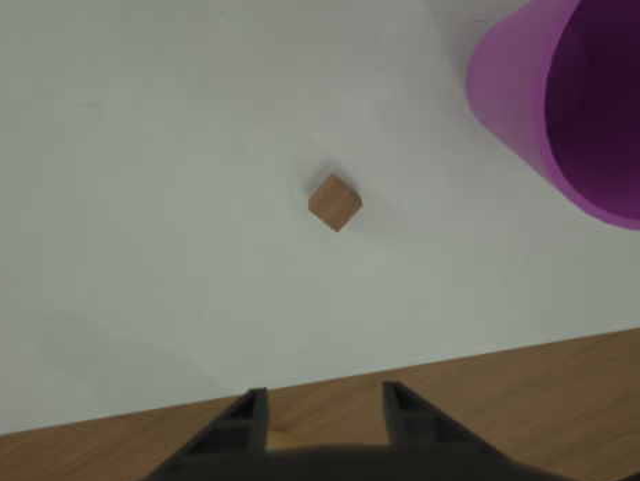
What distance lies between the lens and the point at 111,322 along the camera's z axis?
26.9 centimetres

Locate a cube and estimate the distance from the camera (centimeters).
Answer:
[335,202], 22.5 centimeters

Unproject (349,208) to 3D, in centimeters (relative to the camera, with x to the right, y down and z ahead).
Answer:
(1.4, -1.6, 22.6)

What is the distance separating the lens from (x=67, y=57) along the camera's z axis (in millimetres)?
220

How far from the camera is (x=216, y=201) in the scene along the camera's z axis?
9.62 inches

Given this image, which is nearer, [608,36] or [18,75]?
[608,36]

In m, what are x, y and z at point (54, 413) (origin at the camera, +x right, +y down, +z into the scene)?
(-0.166, 0.109, 0.291)

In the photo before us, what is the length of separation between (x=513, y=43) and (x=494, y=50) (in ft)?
0.085

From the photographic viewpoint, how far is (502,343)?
274 mm

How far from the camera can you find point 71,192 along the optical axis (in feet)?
0.796

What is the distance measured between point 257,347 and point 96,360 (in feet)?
0.319

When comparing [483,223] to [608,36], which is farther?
[483,223]

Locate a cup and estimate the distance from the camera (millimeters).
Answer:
(588, 94), 218 millimeters

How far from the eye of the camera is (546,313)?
0.267m

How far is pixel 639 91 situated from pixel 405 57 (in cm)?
9.8

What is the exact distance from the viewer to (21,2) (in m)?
0.212

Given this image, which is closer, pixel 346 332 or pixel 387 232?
pixel 387 232

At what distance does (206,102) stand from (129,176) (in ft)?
0.184

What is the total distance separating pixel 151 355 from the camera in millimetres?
277
